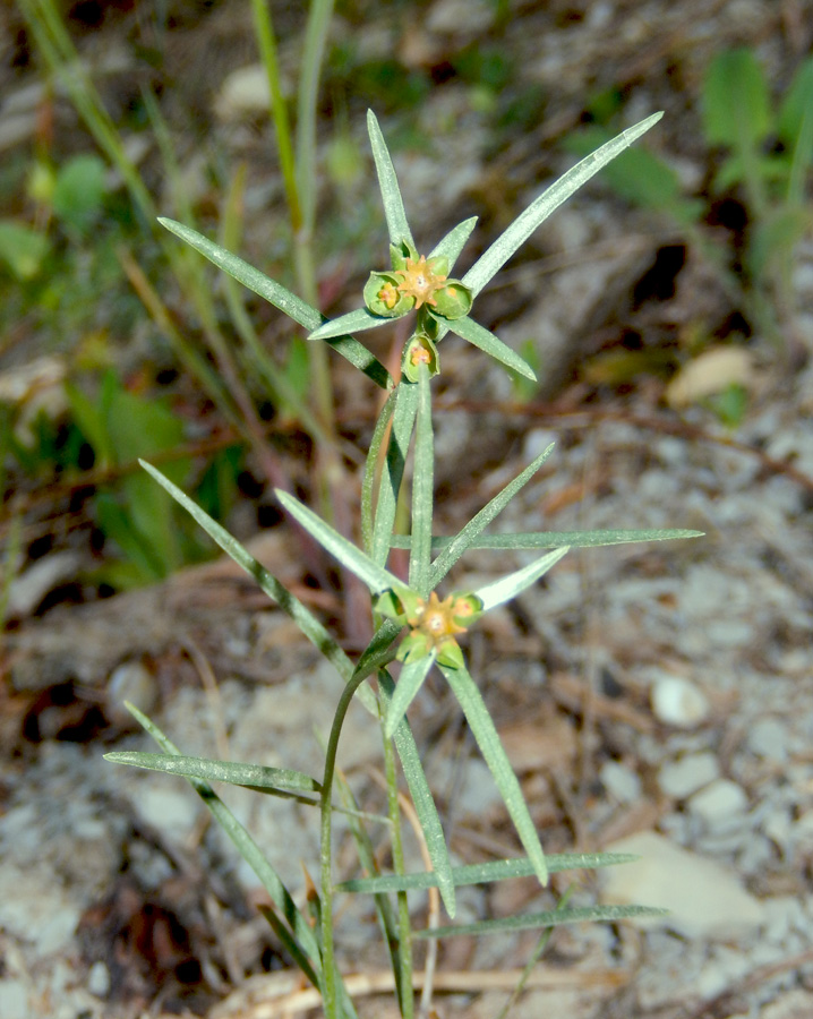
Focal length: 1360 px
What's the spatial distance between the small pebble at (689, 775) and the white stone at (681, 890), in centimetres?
1.8 cm.
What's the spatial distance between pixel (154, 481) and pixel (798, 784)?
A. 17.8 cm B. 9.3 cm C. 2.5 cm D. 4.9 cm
B
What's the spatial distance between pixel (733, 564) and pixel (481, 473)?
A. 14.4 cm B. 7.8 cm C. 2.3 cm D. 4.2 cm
D
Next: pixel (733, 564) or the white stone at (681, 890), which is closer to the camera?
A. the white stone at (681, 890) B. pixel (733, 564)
A
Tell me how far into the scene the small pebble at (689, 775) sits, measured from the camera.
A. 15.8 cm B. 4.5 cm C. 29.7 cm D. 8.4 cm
A
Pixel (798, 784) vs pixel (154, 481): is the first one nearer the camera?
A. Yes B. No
A
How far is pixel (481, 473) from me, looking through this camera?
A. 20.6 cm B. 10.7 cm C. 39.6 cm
A
